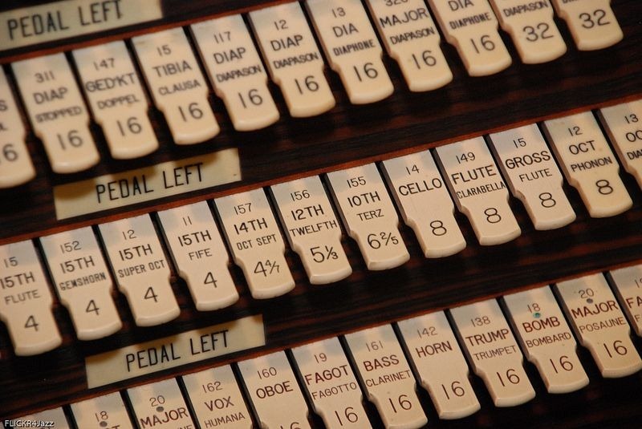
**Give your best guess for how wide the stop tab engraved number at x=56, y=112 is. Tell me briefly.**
The stop tab engraved number at x=56, y=112 measures 1.8 cm across.

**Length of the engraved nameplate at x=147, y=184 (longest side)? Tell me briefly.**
The length of the engraved nameplate at x=147, y=184 is about 6.4 cm.

